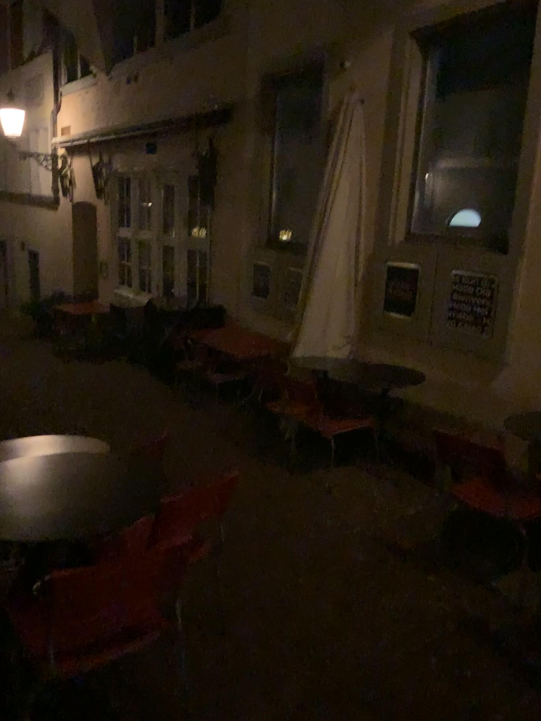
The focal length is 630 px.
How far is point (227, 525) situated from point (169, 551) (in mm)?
1886

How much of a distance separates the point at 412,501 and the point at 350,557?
84cm

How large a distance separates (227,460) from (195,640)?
2.10 m

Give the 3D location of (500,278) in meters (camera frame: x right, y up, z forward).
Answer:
(1.53, 0.54, 4.13)

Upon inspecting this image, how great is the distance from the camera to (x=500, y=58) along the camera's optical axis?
4.19 m

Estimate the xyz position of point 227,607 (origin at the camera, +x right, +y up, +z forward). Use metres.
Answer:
(-0.20, -1.14, 2.92)

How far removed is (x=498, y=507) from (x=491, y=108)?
9.48 ft

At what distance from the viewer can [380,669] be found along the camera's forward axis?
248 centimetres

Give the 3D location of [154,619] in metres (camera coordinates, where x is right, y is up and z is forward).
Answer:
(-0.37, -0.82, 2.00)

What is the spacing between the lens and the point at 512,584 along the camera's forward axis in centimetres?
301

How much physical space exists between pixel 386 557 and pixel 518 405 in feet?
4.86

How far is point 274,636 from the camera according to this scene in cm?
269

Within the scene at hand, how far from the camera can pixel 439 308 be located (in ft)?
15.2

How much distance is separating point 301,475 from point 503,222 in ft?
7.34

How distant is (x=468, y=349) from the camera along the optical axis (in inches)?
174

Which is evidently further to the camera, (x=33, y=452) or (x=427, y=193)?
(x=427, y=193)

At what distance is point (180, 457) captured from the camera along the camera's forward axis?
4.72 m

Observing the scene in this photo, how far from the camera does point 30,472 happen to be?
2.43 meters

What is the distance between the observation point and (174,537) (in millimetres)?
1944
